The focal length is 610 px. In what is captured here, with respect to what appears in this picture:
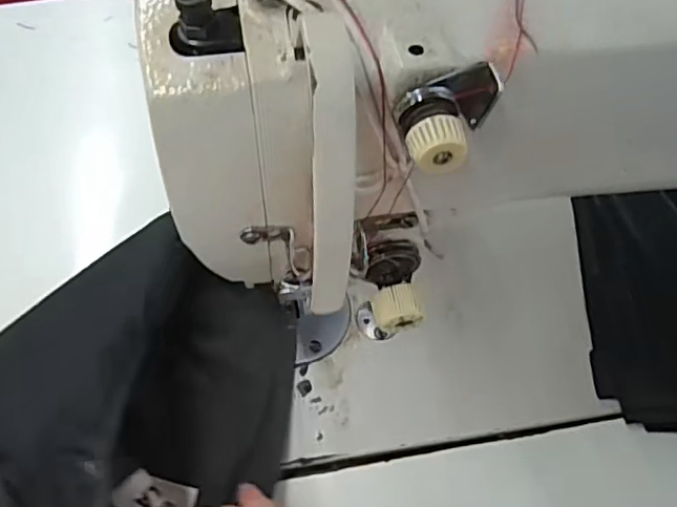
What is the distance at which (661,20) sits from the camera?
0.572 ft

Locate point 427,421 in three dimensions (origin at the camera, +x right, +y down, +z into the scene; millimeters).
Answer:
(45, 85, 328)

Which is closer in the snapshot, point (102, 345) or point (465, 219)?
point (102, 345)

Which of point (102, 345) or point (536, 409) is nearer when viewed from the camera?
point (102, 345)

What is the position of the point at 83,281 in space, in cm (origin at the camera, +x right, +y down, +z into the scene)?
(-13.9, 1.5, 32.2)

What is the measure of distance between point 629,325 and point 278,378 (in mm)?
192

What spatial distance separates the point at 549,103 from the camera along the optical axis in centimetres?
18.3

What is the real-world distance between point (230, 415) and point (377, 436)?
0.251 ft

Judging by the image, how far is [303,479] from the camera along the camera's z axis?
0.308m

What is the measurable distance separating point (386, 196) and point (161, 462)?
196mm

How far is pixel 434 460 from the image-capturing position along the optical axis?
0.319m

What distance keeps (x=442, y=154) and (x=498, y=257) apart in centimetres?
23.9

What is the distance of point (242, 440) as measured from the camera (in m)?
0.315

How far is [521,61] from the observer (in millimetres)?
164

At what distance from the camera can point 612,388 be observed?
1.101 ft

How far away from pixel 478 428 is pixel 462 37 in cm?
22.4

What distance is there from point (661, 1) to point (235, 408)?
258 millimetres

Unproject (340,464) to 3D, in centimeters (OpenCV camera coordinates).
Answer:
(0.0, 10.5, 31.8)

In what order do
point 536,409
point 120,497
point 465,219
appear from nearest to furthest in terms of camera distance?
point 120,497
point 536,409
point 465,219

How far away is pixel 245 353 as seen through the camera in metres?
0.339

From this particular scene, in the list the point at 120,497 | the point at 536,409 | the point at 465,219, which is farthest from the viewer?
the point at 465,219

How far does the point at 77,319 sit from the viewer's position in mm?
301
